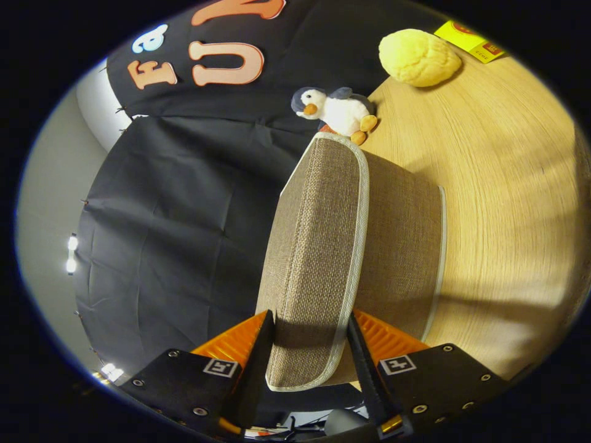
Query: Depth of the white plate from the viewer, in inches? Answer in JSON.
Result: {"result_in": null}
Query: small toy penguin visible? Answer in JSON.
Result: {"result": true}
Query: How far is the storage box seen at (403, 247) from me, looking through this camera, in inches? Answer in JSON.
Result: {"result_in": 7}
